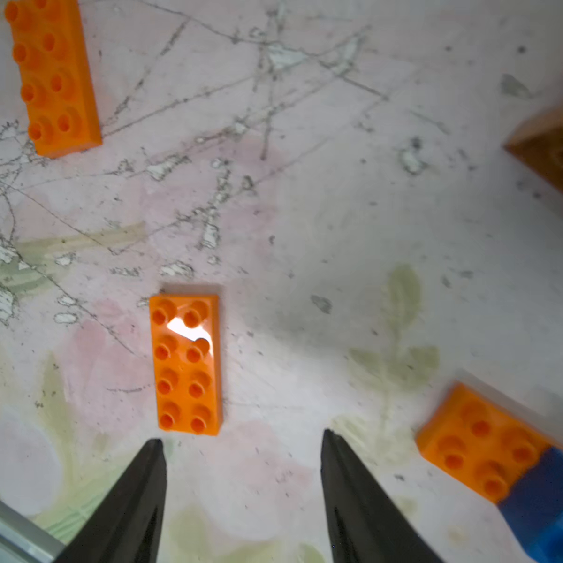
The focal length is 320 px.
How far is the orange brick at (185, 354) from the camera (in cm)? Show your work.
True size ≈ 6.5 cm
Opposite edges: (184, 292), (188, 433)
Size in the image = √((188 - 184)² + (433 - 292)²) = 141 px
Distance = focal length × true size / size in the image = 320 × 6.5 / 141 = 14.8 cm
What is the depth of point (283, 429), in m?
0.15
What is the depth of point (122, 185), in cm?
15.5
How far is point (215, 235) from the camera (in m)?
0.15
